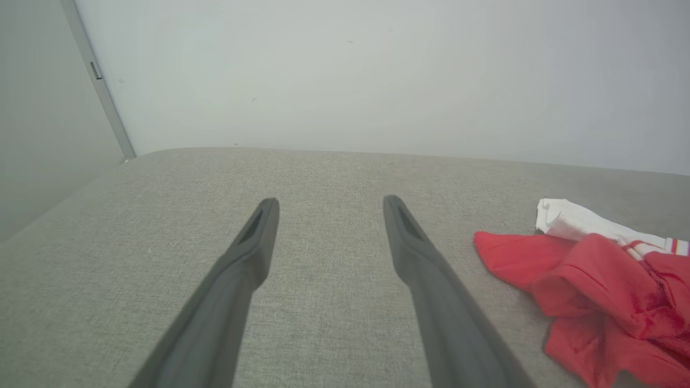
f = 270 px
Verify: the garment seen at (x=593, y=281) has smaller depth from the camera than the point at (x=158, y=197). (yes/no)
yes
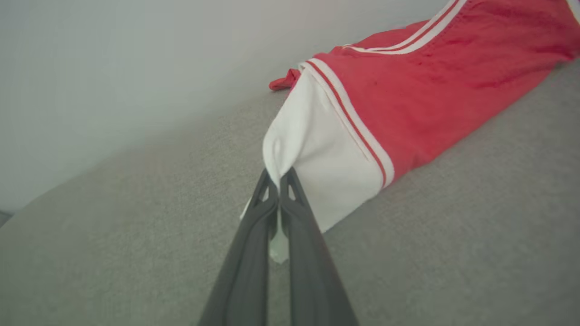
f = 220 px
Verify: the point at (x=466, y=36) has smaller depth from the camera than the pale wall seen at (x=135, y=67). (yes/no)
yes
